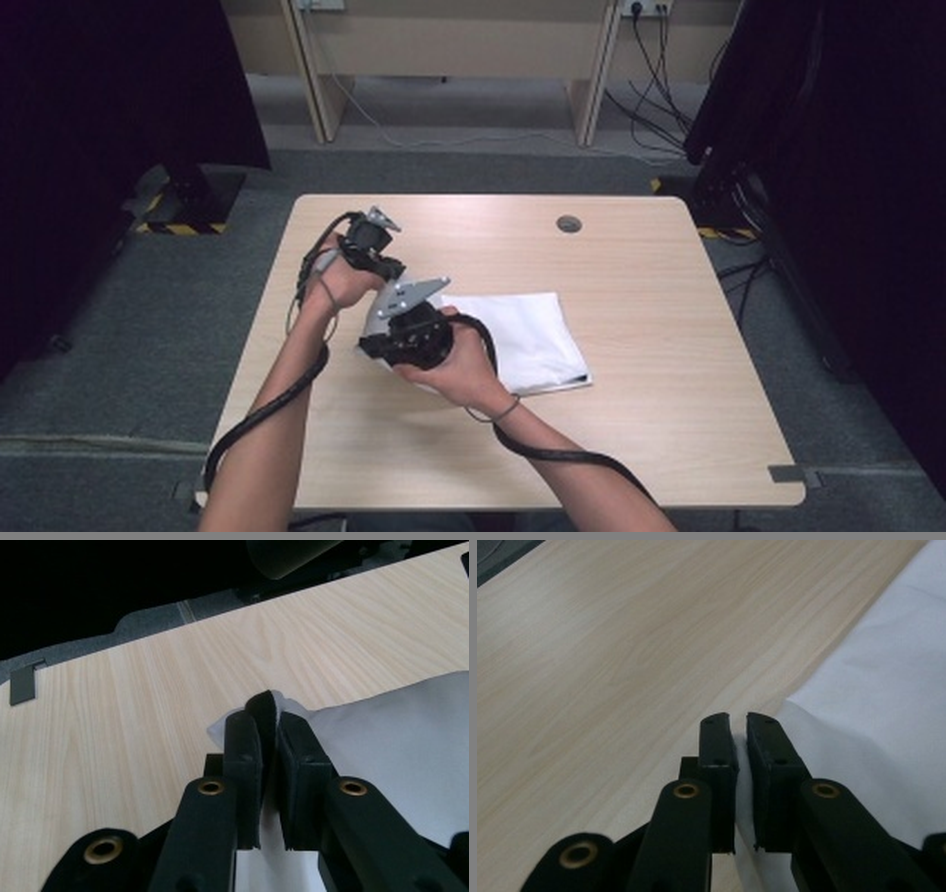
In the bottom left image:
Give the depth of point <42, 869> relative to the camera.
0.185 metres, roughly.
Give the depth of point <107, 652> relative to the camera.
0.300 metres, roughly.
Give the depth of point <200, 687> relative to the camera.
0.262 metres, roughly.
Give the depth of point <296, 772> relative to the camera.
0.076 metres, roughly.
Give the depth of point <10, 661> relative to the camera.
1.296 metres, roughly.
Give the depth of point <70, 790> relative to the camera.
0.215 metres, roughly.
